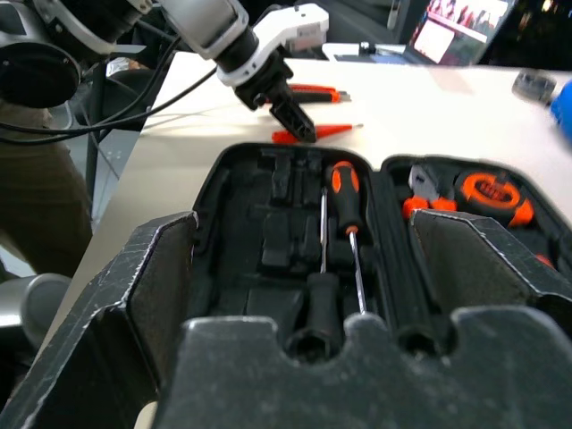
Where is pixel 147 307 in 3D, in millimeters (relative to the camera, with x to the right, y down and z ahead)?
(-24, 17, 63)

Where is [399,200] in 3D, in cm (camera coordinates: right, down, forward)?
(9.1, -1.0, 27.7)

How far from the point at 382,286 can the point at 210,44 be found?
24.6 centimetres

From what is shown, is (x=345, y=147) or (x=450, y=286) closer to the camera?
(x=450, y=286)

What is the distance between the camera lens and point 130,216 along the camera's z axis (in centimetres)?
28.4

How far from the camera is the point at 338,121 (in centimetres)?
41.5

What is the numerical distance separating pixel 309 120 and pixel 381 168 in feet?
0.340

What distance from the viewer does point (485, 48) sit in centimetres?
69.9

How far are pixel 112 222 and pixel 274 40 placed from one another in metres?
0.213

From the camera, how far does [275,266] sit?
226 mm

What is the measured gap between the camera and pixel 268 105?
43.3 cm

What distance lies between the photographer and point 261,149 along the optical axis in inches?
12.37

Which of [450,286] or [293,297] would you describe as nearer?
[450,286]

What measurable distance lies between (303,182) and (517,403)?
0.259 metres

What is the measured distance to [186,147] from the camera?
355mm

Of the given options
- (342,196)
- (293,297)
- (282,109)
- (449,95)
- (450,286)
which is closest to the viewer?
(450,286)

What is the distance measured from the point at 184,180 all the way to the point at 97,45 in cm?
13.1

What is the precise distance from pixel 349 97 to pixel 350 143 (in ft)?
0.426

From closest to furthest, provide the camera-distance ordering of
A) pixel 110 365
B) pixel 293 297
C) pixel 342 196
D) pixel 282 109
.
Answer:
1. pixel 110 365
2. pixel 293 297
3. pixel 342 196
4. pixel 282 109

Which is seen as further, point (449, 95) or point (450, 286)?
point (449, 95)

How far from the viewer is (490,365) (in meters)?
0.044

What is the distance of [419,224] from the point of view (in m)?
0.099

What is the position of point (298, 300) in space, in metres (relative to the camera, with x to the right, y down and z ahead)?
(0.009, 0.050, 0.203)
